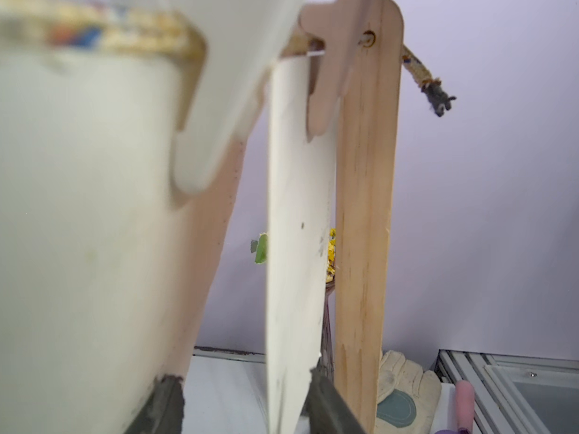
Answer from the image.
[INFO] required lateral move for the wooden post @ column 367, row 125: Right
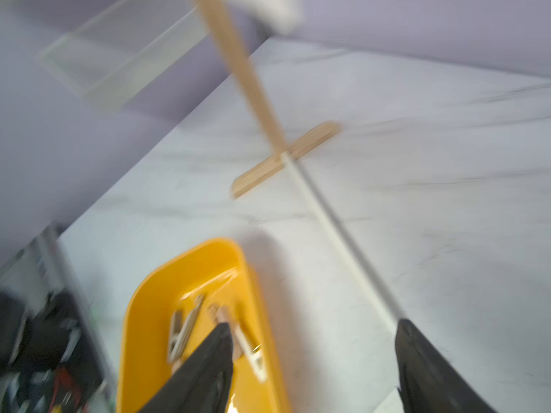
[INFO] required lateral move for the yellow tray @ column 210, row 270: Left
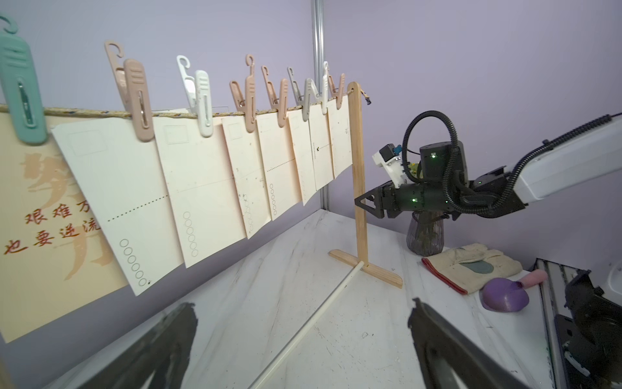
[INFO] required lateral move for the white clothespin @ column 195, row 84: Left
